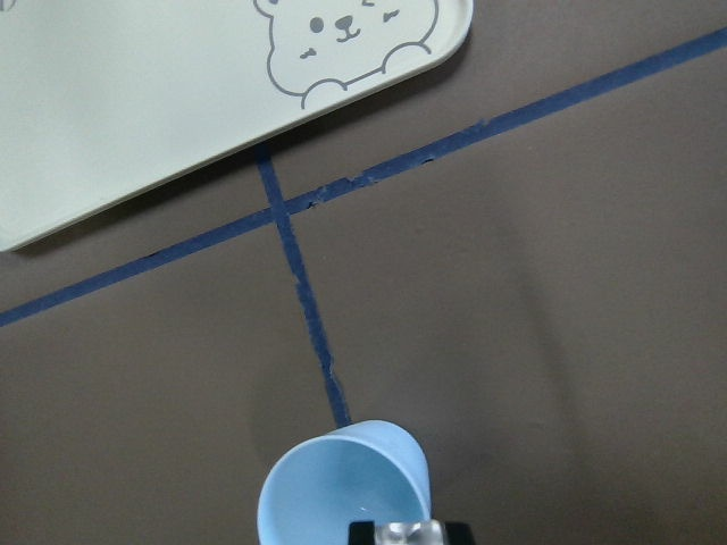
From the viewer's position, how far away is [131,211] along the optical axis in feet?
1.162

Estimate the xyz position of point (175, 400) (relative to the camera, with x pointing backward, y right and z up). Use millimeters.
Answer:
(-338, -122, -83)

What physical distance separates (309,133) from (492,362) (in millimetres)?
176

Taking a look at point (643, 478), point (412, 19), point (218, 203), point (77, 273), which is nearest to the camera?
point (643, 478)

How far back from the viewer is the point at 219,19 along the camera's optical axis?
0.346m

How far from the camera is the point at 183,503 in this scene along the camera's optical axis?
0.332 meters

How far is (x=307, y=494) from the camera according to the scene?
260mm

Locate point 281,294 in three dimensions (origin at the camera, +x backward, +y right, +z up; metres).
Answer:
(-0.325, -0.052, -0.015)

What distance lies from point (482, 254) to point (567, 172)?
6.4cm

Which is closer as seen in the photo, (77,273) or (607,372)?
(607,372)

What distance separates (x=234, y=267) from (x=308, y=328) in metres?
0.063

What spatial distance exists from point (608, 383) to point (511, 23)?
20.8 cm

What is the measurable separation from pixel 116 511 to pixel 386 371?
205mm

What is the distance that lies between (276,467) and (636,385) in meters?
0.188

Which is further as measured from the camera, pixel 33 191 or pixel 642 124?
pixel 33 191

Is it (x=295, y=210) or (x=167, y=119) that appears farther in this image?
(x=167, y=119)

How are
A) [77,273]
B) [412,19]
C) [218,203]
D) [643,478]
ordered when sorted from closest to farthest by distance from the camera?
[643,478], [412,19], [218,203], [77,273]

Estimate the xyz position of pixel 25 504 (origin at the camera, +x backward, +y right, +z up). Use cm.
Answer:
(-36.1, -23.4, -16.2)

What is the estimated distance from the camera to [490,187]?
0.980 ft

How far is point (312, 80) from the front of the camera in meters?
0.326

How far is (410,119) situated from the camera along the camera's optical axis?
0.312m

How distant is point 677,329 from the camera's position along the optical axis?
0.271 metres

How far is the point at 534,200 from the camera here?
292 mm
